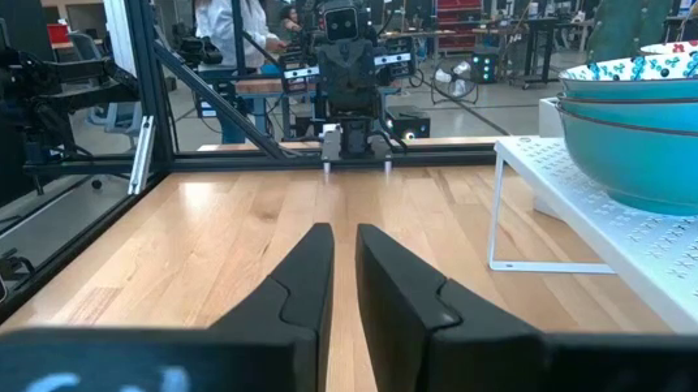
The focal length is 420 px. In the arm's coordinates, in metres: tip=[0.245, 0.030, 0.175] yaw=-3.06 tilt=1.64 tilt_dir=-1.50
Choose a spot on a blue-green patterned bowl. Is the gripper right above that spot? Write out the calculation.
Blue-green patterned bowl: pixel (664, 154)
Spot straight below the gripper: below the picture
Error right in the picture ≈ 0.171 m
Error up in the picture ≈ 0.108 m
Picture right, in the arm's axes = (cos(yaw), sin(yaw)) = (cos(-3.06), sin(-3.06)) = (-0.997, -0.082)
Picture up, in the arm's axes = (-sin(yaw), cos(yaw)) = (0.082, -0.997)
Move = error right × picture right + error up × picture up = 0.171 × (-0.997, -0.082) + 0.108 × (0.082, -0.997) = (-0.162, -0.122) m
Target = tip + move = (0.245, 0.030) + (-0.162, -0.122) = (0.083, -0.092) m
Distance to move = √((-0.162)² + (-0.122)²) = 0.203 m
Lined up (within 0.02 m)? 0.203 ≥ 0.02, so no
